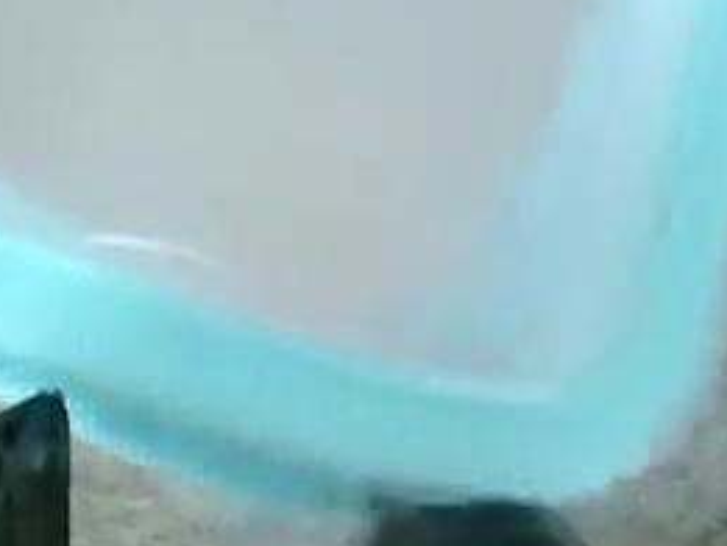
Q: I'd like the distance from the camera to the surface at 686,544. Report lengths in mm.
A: 268 millimetres
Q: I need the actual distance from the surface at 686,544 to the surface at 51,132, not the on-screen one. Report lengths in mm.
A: 152 millimetres
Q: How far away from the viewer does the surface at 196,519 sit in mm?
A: 252 millimetres
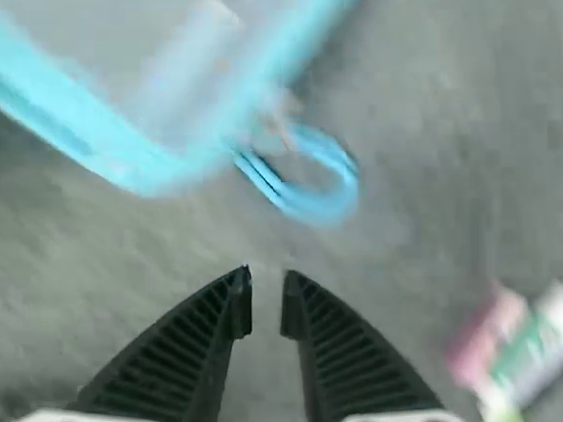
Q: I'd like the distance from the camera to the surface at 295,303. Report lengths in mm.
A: 121 millimetres
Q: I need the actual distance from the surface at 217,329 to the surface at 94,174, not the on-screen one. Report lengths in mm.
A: 155 millimetres
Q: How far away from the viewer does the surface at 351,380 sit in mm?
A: 90 millimetres
